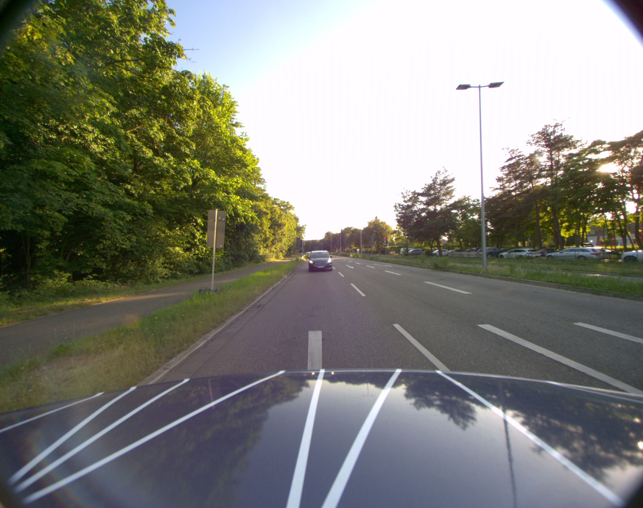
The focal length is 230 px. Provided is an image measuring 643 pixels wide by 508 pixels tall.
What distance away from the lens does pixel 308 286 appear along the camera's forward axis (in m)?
11.1

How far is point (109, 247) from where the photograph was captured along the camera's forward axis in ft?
28.8

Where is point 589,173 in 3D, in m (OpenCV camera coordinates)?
(35.58, -11.04, 30.11)

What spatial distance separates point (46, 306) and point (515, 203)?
52297 mm

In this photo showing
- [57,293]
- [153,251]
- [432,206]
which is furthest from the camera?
[432,206]

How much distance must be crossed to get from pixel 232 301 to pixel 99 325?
9.51 feet

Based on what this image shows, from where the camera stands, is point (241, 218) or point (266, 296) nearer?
point (266, 296)

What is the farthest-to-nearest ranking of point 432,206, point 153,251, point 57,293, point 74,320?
1. point 432,206
2. point 153,251
3. point 57,293
4. point 74,320

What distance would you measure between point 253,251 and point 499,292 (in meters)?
23.6

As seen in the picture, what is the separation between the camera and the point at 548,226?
4305 cm

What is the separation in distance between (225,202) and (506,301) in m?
13.7

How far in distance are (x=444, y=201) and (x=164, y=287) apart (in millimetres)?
45825

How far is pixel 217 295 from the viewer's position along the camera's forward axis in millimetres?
6963

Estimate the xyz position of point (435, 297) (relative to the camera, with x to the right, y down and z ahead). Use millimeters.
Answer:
(3864, 1383, 7710)

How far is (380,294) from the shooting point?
849 cm

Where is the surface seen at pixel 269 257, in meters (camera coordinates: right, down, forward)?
(-8.17, 0.18, 34.86)

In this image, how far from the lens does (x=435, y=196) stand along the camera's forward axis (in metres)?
36.1

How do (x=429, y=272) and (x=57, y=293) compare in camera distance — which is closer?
(x=57, y=293)

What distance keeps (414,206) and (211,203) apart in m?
35.6

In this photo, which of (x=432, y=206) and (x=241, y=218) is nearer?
(x=241, y=218)

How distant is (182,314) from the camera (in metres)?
5.54

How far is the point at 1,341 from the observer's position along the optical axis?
420cm

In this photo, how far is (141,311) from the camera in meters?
6.35
